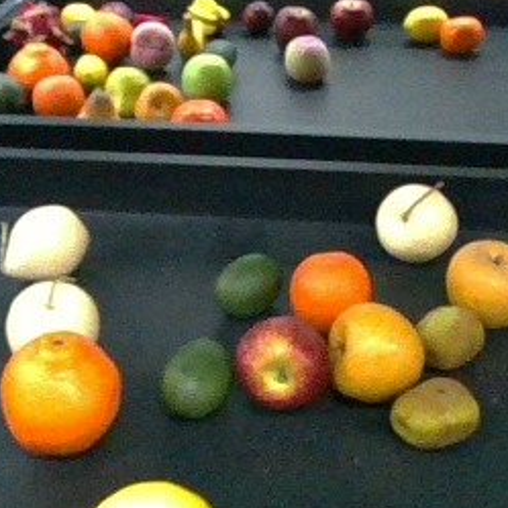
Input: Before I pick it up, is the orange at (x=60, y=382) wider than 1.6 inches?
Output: Yes.
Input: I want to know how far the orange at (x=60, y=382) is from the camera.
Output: Approximately 25.1 inches.
